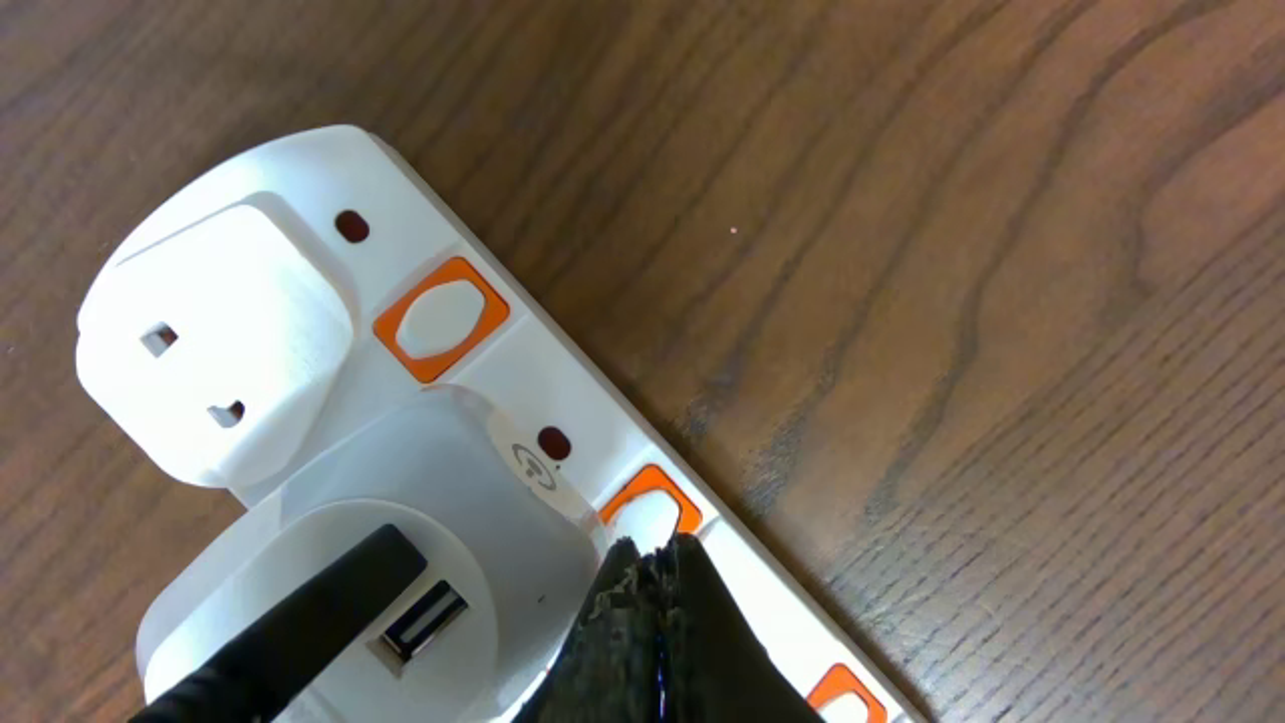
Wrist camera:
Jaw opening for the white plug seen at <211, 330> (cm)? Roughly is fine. It measures about 5 cm.
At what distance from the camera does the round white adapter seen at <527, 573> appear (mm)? Looks like 91 mm.
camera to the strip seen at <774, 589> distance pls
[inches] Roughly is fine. It's 5 in away.
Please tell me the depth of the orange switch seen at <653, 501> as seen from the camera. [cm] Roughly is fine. Depth: 13 cm.
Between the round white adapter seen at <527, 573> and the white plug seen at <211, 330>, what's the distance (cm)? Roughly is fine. Looks like 7 cm.
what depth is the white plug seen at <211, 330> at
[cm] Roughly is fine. It's 12 cm away.
